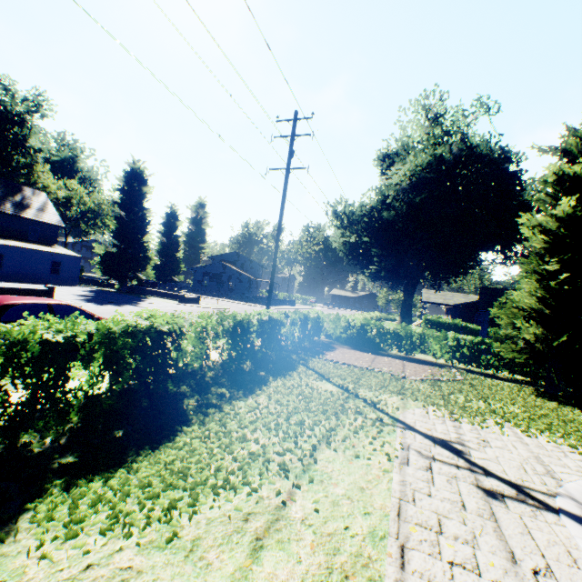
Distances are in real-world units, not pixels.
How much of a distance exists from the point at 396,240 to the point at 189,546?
28.2m

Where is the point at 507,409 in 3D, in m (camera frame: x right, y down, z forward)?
(6.95, 3.80, 9.33)

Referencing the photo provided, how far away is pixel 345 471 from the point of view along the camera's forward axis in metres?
4.78

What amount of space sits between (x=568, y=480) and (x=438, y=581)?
14.7 ft

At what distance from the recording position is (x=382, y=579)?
9.80ft

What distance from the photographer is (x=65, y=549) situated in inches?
111

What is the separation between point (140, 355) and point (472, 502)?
633 centimetres

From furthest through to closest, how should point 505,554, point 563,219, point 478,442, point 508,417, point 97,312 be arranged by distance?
point 97,312
point 563,219
point 508,417
point 478,442
point 505,554

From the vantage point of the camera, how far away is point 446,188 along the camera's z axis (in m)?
24.9

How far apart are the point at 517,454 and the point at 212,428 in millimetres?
6542

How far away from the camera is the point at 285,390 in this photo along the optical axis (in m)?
8.12

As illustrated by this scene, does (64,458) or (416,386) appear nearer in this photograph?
(64,458)

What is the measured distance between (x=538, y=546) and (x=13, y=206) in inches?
1841

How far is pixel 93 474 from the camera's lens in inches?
152

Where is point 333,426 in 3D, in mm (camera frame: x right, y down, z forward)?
(933, 2980, 6422)

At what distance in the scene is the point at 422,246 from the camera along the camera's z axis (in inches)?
1145

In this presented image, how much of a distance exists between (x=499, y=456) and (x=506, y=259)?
3839cm

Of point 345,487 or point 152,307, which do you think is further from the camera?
point 152,307

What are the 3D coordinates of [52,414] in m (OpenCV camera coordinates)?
(-3.80, 1.96, 4.63)

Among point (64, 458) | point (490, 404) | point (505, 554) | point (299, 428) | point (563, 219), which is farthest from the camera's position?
point (563, 219)

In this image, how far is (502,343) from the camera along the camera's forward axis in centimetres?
1402

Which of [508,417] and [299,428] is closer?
[299,428]

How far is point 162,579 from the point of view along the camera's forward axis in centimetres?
268
